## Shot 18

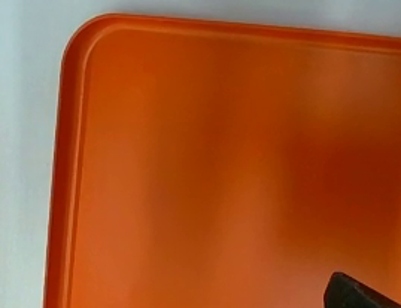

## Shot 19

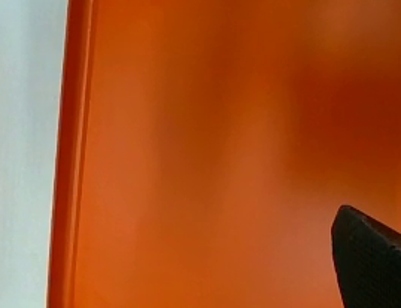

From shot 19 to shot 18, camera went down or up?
Up
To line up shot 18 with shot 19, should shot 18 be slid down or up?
Up
